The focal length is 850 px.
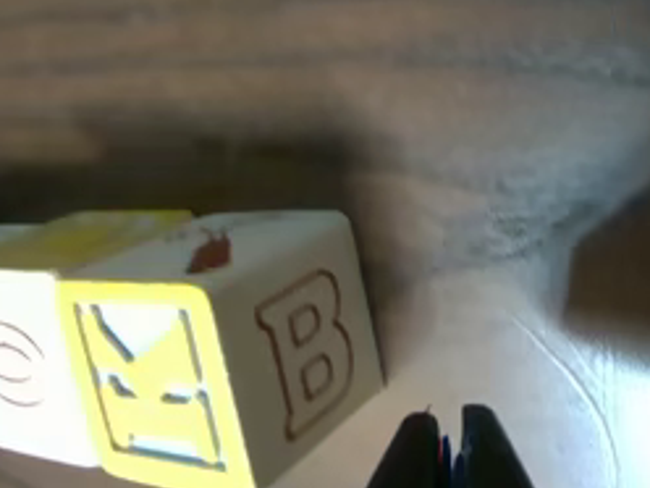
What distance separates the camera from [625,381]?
0.108 metres

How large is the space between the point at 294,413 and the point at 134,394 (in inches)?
0.83

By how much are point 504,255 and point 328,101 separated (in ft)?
0.109

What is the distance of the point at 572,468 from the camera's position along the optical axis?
11.7cm

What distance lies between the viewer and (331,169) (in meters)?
0.125

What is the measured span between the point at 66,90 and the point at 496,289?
0.086 meters

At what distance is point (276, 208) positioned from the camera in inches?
5.27

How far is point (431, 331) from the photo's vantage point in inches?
4.88

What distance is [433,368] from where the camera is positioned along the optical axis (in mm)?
126

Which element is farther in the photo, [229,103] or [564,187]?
[229,103]

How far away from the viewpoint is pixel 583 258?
106 mm

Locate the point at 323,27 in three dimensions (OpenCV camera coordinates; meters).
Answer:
(0.000, -0.030, 0.117)

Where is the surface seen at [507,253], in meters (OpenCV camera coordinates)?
(0.024, 0.001, 0.112)

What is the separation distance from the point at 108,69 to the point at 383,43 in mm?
55

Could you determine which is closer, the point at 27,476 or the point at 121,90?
the point at 121,90

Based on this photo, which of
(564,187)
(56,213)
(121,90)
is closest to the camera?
(564,187)

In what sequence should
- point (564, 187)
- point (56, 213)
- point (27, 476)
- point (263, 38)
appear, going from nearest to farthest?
1. point (564, 187)
2. point (263, 38)
3. point (56, 213)
4. point (27, 476)

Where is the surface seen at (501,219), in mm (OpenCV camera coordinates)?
(23, -3, 111)

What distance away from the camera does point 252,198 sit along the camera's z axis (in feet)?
0.446

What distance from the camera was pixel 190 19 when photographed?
132 millimetres

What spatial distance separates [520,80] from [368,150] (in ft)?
0.085

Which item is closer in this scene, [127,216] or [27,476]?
[127,216]

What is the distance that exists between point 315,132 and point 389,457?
0.056m
